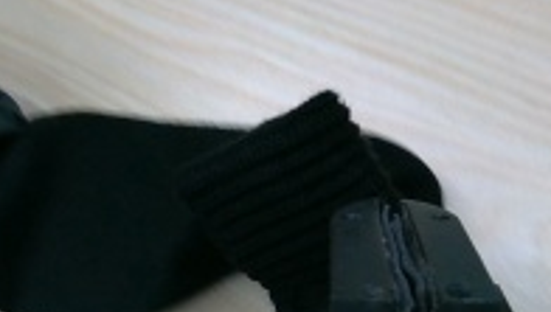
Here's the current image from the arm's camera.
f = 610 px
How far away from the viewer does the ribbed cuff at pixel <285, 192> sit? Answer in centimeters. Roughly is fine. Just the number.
12
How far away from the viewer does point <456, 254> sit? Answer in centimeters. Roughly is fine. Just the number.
9
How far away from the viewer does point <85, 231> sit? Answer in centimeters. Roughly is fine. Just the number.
21
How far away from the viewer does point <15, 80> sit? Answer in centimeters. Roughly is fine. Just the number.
27
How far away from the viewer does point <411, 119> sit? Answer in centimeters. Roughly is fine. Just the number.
21
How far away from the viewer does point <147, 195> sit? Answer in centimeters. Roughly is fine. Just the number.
21
